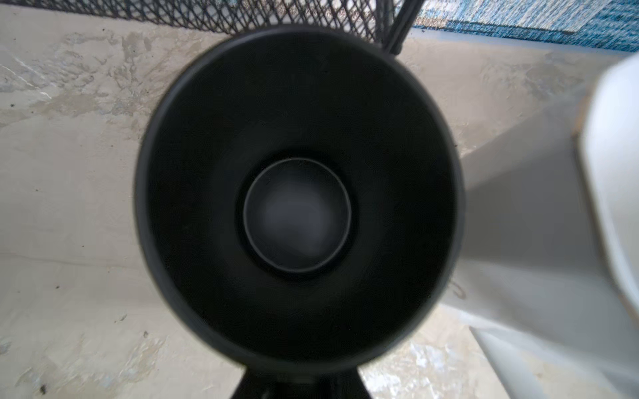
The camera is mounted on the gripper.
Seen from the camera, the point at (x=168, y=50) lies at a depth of 7.0 in.
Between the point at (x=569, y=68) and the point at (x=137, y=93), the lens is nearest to the point at (x=137, y=93).
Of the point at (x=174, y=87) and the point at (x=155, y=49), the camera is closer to the point at (x=174, y=87).
